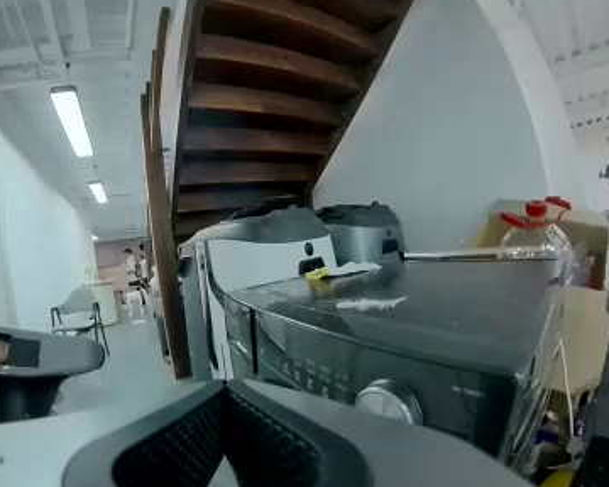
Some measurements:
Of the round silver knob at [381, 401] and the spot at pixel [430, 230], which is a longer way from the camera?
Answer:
The spot at pixel [430, 230].
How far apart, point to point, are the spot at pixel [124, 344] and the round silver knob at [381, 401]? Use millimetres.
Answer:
Around 3235 mm.
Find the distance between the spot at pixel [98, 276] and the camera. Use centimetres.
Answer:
Around 324 cm.
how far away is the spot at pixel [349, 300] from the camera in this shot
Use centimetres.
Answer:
Around 41 cm.
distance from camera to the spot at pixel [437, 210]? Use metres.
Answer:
Around 1.42 m.
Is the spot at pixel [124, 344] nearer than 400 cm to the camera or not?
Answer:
Yep.
